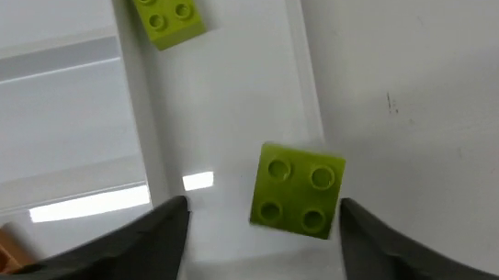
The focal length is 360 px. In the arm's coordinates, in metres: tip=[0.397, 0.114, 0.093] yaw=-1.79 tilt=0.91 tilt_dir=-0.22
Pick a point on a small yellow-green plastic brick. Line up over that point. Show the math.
Small yellow-green plastic brick: pixel (298, 191)
Going straight down, the gripper lands at: (262, 206)
Gap right in the image ≈ 0.014 m
Gap up in the image ≈ 0.007 m
Image right, in the arm's axes = (cos(yaw), sin(yaw)) = (cos(-1.79), sin(-1.79)) = (-0.217, -0.976)
Image up, in the arm's axes = (-sin(yaw), cos(yaw)) = (0.976, -0.217)
Move = gap right × image right + gap up × image up = 0.014 × (-0.217, -0.976) + 0.007 × (0.976, -0.217) = (0.004, -0.015) m
Target = tip + move = (0.397, 0.114) + (0.004, -0.015) = (0.401, 0.099) m
Length of the move = √(0.004² + (-0.015)²) = 0.016 m
Already lined up (within 0.02 m)? 0.016 < 0.02, so yes
